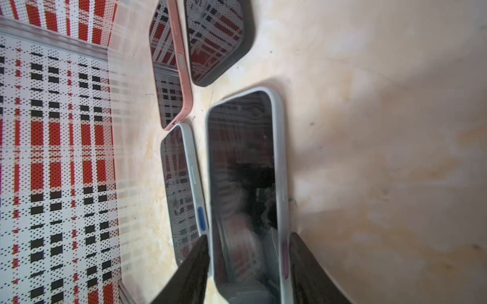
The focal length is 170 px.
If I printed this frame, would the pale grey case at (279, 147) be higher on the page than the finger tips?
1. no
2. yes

2

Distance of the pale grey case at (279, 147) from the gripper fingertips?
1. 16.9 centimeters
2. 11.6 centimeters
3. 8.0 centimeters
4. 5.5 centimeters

4

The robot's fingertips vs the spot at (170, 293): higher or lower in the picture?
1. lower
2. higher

2

